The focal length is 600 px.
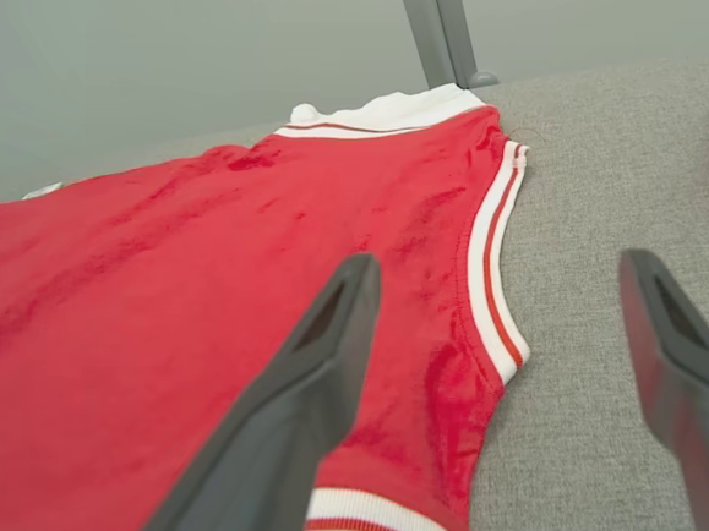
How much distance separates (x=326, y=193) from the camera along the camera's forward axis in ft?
1.15

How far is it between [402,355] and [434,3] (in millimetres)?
585

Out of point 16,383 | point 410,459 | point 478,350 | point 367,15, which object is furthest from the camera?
point 367,15

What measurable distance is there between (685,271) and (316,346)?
7.60 inches

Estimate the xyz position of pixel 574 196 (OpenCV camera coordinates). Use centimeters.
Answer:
(10.7, -3.4, 28.2)

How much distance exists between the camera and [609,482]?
181 mm

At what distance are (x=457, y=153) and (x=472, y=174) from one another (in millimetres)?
27

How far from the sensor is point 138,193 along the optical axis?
1.412ft

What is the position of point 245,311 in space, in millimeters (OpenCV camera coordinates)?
(-48, 20, 290)

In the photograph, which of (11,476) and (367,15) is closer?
(11,476)

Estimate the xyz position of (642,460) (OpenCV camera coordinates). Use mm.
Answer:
(89, 62, 180)

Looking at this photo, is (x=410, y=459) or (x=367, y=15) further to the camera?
(x=367, y=15)

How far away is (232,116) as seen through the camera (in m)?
0.85

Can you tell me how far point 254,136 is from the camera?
52.2 centimetres

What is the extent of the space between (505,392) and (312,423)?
14.8 cm

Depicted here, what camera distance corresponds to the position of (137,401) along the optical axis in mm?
273

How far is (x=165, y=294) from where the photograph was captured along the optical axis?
32.5 cm

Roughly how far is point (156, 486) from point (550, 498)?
0.14m

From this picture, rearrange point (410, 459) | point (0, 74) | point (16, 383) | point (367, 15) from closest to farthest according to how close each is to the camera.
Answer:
point (410, 459) < point (16, 383) < point (367, 15) < point (0, 74)

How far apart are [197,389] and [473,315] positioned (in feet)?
0.38

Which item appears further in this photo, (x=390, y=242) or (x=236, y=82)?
(x=236, y=82)

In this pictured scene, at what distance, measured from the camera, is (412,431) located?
0.651 feet

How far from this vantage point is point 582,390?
205mm
